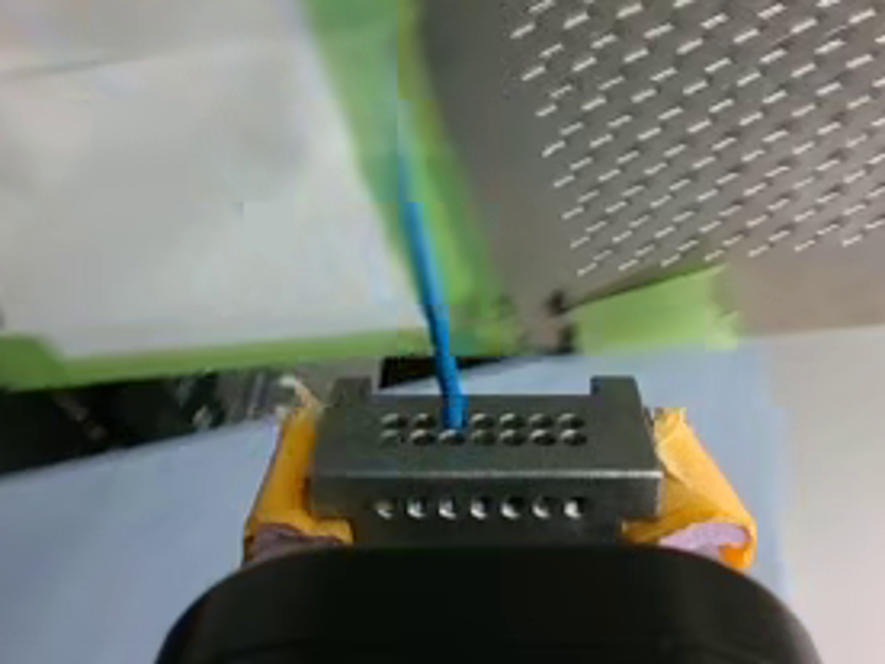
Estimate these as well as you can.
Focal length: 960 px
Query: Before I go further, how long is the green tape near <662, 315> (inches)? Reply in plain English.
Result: The actual length of the green tape near <662, 315> is close to 2.9 inches.
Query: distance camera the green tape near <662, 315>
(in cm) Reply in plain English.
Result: The camera sees the green tape near <662, 315> at a depth of 47.4 centimeters.
